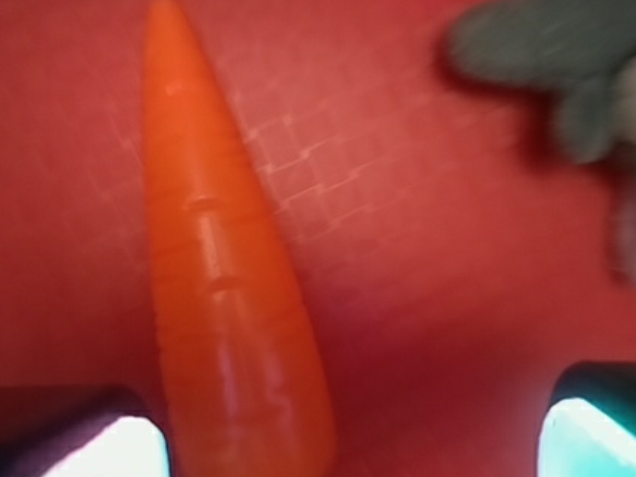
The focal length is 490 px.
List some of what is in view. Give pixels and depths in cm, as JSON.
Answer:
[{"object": "carrot", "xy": [224, 306], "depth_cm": 8.0}]

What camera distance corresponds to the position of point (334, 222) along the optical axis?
11.2 centimetres

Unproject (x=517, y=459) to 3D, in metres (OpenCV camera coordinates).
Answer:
(0.051, 0.057, 0.123)

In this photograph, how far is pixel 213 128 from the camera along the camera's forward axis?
0.086 m

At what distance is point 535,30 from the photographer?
0.320ft

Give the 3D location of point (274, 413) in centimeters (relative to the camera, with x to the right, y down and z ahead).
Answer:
(-0.7, 2.9, 8.0)

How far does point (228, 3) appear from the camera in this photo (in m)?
0.107

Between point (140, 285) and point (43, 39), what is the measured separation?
0.183ft

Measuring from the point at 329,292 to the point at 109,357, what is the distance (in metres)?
0.050

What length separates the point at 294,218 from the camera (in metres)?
0.111

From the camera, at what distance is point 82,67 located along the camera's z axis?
4.06 inches

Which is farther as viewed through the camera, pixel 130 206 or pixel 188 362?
pixel 130 206

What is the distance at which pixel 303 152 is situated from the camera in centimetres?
11.1

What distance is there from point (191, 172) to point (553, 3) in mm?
79

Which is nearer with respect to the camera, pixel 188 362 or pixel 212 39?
pixel 188 362

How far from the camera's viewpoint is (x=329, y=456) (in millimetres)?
86
